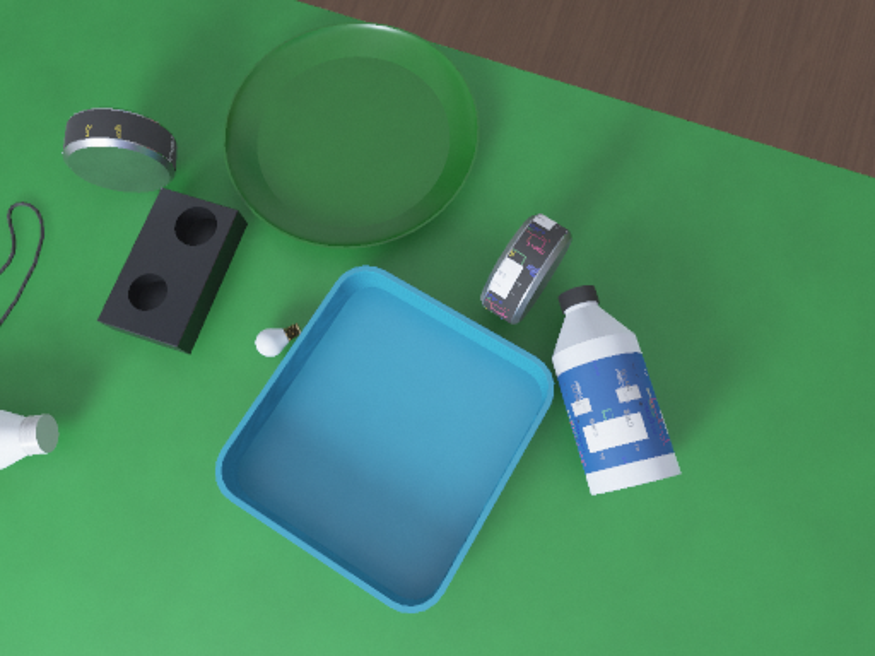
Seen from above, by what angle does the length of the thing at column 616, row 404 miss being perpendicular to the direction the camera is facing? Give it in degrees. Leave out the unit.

77

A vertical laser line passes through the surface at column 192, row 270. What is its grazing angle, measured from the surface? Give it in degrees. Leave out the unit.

90

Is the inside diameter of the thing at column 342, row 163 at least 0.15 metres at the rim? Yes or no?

Yes

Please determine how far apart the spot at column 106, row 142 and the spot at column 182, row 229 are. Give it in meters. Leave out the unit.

0.09

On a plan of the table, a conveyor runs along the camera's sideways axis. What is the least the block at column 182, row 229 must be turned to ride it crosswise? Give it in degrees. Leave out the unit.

23

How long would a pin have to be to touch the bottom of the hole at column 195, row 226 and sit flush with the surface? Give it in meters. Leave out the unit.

0.02

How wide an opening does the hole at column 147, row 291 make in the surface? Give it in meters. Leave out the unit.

0.03

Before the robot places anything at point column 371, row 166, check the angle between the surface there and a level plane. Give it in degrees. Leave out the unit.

0

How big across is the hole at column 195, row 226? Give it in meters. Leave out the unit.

0.04

